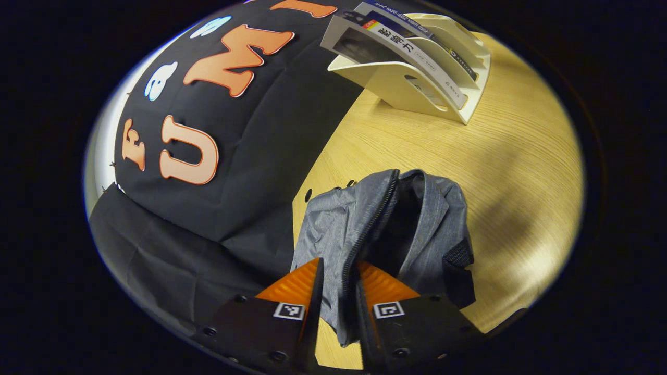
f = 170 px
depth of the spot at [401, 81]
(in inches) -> 6.3 inches
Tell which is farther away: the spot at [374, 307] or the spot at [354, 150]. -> the spot at [354, 150]
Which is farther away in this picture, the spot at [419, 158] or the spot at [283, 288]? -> the spot at [419, 158]
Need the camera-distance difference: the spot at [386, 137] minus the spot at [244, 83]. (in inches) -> -3.5 inches
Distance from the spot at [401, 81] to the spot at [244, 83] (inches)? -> 21.3 inches
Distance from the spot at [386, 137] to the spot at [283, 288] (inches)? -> 13.4 inches
